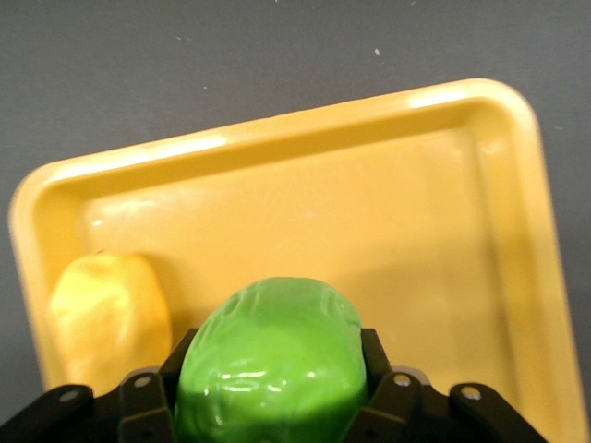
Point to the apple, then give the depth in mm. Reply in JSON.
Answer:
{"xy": [272, 360], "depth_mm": 113}

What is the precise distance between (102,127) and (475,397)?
26.4 cm

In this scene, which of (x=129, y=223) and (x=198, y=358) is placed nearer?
(x=198, y=358)

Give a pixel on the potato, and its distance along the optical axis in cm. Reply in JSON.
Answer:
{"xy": [108, 318], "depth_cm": 18.7}

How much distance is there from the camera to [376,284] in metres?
0.244

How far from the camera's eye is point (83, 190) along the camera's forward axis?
9.19 inches

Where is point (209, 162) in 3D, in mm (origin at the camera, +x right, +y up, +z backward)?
(-57, 39, -231)

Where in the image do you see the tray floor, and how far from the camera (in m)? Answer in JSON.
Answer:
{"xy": [369, 212], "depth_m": 0.242}

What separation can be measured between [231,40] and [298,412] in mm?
231

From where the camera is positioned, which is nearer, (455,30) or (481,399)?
(481,399)

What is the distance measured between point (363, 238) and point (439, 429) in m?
0.151

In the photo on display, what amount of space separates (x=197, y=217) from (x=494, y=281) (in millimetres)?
207

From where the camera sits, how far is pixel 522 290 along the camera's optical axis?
230 millimetres

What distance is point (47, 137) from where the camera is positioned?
0.812 feet

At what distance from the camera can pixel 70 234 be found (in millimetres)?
238

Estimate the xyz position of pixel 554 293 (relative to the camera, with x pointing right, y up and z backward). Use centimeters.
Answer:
(15.8, -4.4, -21.8)

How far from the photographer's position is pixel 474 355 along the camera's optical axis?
0.801 feet

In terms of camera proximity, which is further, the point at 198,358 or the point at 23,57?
the point at 23,57

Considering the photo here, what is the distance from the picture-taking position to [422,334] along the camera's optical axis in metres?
0.245

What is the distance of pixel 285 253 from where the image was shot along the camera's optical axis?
0.802 feet
